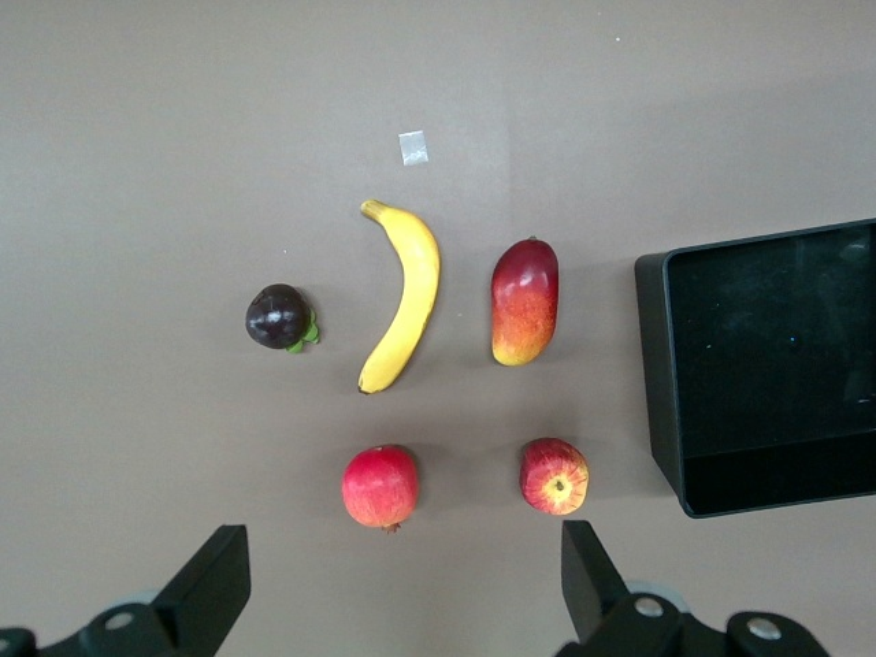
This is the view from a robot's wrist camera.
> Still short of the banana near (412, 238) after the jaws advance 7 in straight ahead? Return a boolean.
true
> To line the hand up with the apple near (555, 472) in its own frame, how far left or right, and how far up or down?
right 11.7 cm, down 9.9 cm
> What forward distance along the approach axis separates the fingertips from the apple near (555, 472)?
33.2 cm
